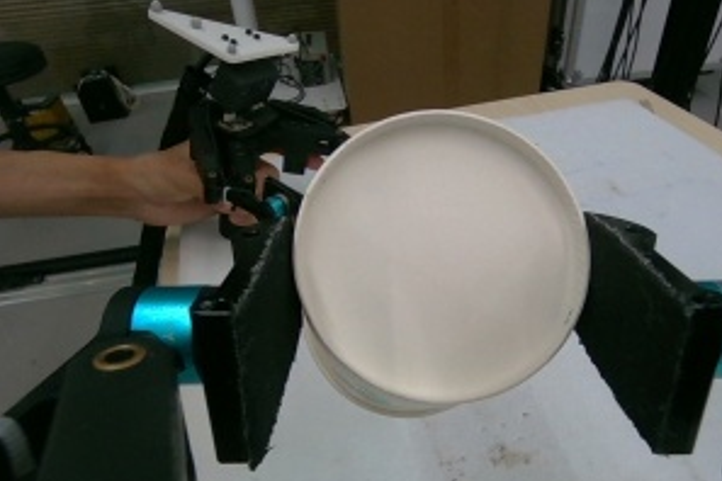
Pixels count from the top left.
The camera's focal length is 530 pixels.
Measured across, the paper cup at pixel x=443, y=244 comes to 6 cm.
